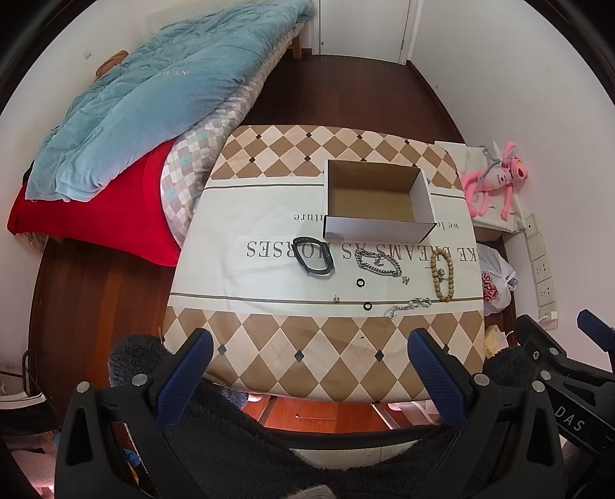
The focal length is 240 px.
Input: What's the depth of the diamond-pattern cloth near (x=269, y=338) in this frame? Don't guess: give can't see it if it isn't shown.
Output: around 34.1 centimetres
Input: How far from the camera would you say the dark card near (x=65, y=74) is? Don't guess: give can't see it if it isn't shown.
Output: can't see it
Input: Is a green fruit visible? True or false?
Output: false
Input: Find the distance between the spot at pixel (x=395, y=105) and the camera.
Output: around 128.7 centimetres
